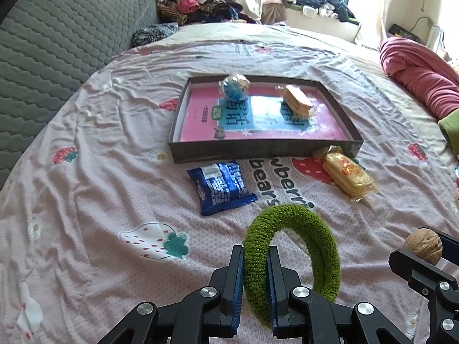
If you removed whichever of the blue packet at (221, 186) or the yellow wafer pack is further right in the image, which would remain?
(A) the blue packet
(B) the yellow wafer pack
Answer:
A
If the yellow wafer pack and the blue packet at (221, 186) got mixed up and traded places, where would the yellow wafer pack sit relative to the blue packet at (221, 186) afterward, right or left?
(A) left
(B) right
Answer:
A
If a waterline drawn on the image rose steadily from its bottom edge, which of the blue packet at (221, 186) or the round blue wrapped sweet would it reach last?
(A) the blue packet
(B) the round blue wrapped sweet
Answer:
B
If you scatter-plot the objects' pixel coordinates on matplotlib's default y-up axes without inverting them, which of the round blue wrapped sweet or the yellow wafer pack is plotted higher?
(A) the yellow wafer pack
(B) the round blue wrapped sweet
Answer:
A
